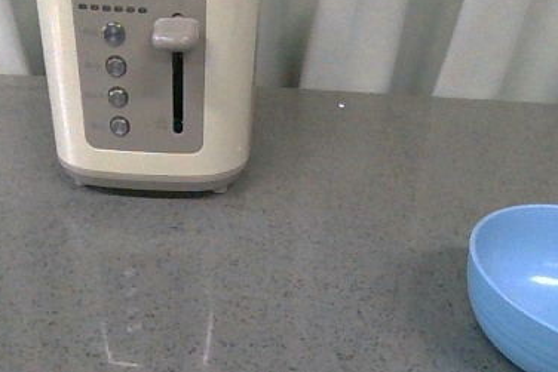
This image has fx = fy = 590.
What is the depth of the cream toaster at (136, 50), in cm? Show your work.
Physical span ≈ 14.1 cm
Opposite edges: (43, 50), (254, 50)
Apparent span = 254 − 43 = 211 px
Depth = focal length × physical span ÷ apparent span = 590 × 14.1 ÷ 211 = 39.4 cm
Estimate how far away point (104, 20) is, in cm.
36.9
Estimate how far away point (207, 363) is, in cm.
31.2
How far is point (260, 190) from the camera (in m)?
0.479
